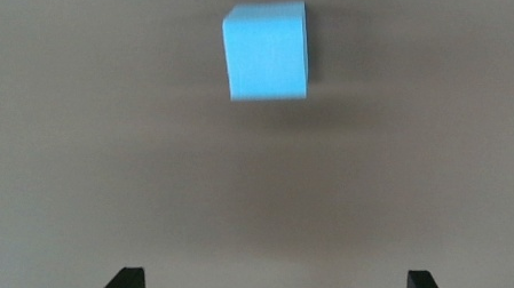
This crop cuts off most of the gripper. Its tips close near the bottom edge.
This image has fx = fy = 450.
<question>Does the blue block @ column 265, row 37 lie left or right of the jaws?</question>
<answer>left</answer>
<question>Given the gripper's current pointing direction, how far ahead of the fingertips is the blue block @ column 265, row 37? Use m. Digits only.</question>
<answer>0.175</answer>
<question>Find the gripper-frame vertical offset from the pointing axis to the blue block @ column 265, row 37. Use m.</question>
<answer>0.102 up</answer>
